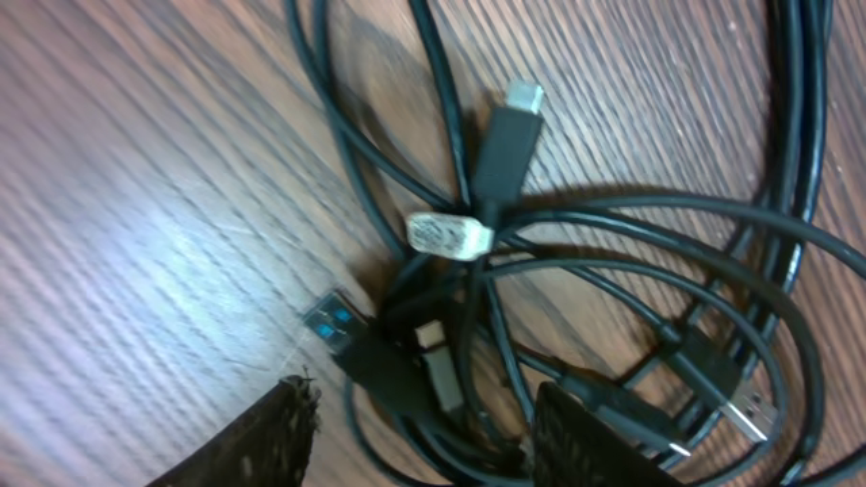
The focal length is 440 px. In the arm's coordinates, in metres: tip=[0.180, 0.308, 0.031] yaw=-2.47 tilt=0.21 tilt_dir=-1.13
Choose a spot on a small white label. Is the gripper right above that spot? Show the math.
Small white label: pixel (452, 237)
Spot straight below the gripper: (424, 340)
Gap right in the picture ≈ 0.008 m
Gap up in the picture ≈ 0.031 m
Picture right, in the arm's axes = (cos(yaw), sin(yaw)) = (cos(-2.47), sin(-2.47)) = (-0.783, -0.622)
Picture up, in the arm's axes = (-sin(yaw), cos(yaw)) = (0.622, -0.783)
Move = gap right × picture right + gap up × picture up = 0.008 × (-0.783, -0.622) + 0.031 × (0.622, -0.783) = (0.013, -0.029) m
Goal = tip + move = (0.180, 0.308) + (0.013, -0.029) = (0.193, 0.279) m
Distance to move = √(0.013² + (-0.029)²) = 0.032 m
Lined up (within 0.02 m)? 0.032 ≥ 0.02, so no
